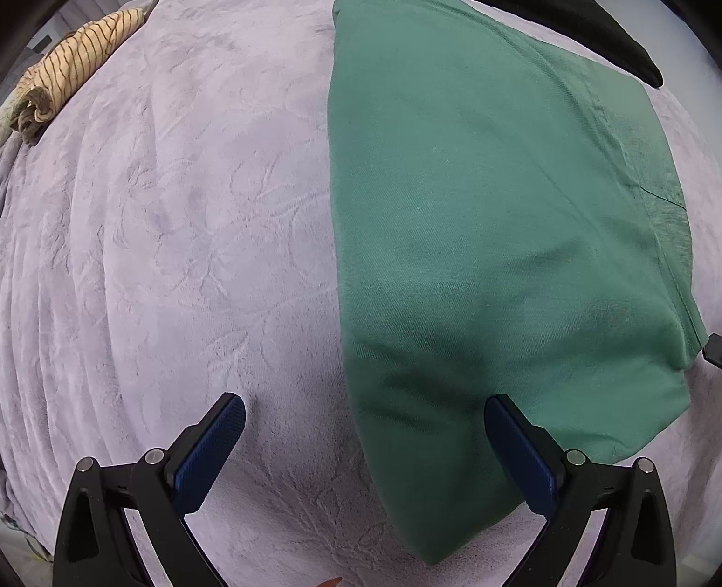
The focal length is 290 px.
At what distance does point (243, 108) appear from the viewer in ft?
0.559

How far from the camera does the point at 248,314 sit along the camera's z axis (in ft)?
0.497

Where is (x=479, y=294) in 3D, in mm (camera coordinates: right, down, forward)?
(47, 0, 107)

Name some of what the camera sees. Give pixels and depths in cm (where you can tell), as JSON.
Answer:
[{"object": "green garment", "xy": [491, 236], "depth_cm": 10.9}, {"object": "rolled beige striped garment", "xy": [77, 65]}, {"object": "lilac blanket", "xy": [174, 227]}, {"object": "black garment", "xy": [608, 36]}]

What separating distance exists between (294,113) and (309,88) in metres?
0.024

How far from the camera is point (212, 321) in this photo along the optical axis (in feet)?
0.502

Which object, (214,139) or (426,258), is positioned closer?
(426,258)

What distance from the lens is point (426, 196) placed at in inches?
4.30

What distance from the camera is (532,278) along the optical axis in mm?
107

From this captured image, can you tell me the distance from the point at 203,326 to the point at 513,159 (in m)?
0.193

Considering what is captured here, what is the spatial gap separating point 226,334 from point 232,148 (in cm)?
12.6

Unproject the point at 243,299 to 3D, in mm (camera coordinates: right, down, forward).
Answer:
(-67, 3, 154)

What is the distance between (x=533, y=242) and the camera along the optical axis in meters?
0.107

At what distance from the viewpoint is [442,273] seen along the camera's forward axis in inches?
4.20

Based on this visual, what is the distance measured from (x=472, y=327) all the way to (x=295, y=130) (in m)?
0.160

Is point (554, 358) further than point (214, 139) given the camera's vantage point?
No

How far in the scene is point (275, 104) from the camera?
16.7 centimetres
